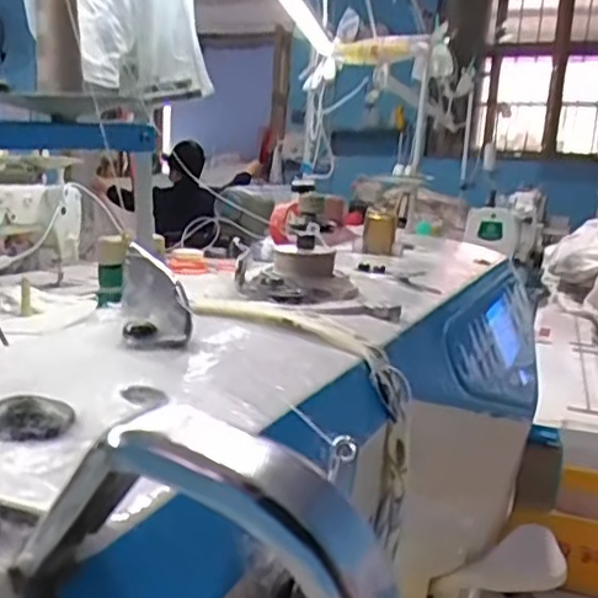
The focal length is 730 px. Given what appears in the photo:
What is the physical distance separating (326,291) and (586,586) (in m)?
0.356

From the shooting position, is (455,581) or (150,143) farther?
(150,143)

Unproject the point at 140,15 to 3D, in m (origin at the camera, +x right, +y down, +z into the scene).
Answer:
(-0.136, -0.243, 0.635)

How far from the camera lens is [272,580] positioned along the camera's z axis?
0.105 metres

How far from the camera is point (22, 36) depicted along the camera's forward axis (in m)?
0.570

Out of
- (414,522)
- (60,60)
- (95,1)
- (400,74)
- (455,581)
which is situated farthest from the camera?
(400,74)

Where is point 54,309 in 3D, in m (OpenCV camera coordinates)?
(-0.433, 0.018, 1.269)

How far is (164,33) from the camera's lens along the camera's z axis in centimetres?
64.4

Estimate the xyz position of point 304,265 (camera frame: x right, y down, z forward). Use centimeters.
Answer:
(0.1, -1.0, 22.9)

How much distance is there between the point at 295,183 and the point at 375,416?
1991mm

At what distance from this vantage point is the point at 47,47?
557 mm

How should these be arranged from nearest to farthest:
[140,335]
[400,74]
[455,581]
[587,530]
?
[140,335] → [455,581] → [587,530] → [400,74]

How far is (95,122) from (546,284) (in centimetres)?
143.9

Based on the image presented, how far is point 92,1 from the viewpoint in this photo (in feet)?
2.016

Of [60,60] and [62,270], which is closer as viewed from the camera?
[60,60]

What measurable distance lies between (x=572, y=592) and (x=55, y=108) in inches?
19.88

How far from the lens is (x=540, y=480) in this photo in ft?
1.279

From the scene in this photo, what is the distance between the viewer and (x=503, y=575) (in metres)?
0.320

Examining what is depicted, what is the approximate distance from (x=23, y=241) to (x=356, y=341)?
50.91 inches

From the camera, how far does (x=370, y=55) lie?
1813 millimetres

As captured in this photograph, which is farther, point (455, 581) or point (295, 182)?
point (295, 182)

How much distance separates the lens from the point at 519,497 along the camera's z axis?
393 millimetres

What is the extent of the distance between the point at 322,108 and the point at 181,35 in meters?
1.501
